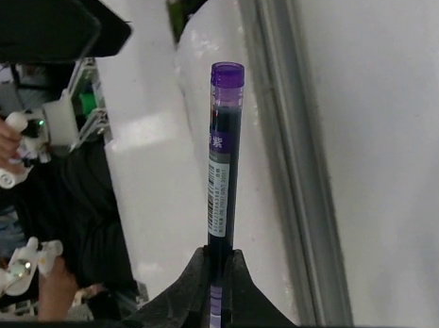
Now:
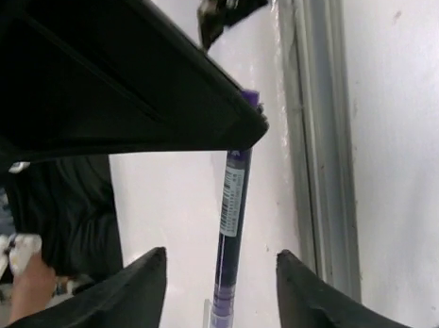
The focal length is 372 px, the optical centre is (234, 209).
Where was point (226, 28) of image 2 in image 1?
[191, 16]
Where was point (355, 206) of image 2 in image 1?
[331, 183]
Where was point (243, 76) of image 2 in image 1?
[213, 62]
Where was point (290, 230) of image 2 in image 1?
[271, 217]
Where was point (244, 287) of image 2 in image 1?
hidden
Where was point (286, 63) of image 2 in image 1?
[251, 41]
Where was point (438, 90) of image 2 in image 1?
[398, 42]
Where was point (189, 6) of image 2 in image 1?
out of view
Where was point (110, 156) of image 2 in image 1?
[110, 164]
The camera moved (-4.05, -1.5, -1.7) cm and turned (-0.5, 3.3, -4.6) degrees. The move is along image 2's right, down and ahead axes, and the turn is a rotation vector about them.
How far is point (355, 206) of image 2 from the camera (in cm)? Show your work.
In image 1: (331, 183)
Lens distortion: small
Corrected for the turn = (331, 183) rotated by (0.5, -3.3, 4.6) degrees = (310, 187)
Parallax in x = 310 − 355 = -45 px
Pixels from centre = 310 − 234 = 76 px
Depth = (focal length × move right − pixels from centre × move ahead) / parallax = (372 × (-4.05) − 76 × (-1.7)) / (-45) = (-1506.6 − (-129.2)) / (-45) = -1377.4 / (-45) = 30.6 cm
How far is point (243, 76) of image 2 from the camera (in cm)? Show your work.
In image 1: (213, 62)
Lens distortion: small
Corrected for the turn = (213, 62) rotated by (0.5, -3.3, 4.6) degrees = (203, 56)
Parallax in x = 203 − 243 = -40 px
Pixels from centre = 203 − 234 = -31 px
Depth = (focal length × move right − pixels from centre × move ahead) / parallax = (372 × (-4.05) − (-31) × (-1.7)) / (-40) = (-1506.6 − 52.7) / (-40) = -1559.3 / (-40) = 39.0 cm
